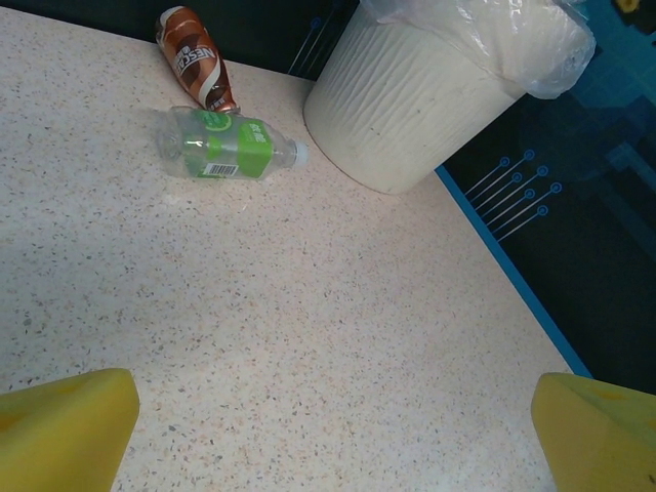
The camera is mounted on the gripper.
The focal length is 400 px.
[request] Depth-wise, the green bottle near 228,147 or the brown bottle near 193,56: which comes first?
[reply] the green bottle
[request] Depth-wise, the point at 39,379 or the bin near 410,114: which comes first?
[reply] the point at 39,379
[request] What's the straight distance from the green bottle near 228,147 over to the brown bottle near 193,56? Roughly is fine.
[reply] about 14 cm
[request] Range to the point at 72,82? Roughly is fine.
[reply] about 39 cm
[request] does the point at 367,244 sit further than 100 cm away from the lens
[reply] no
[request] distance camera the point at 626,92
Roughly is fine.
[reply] about 58 cm
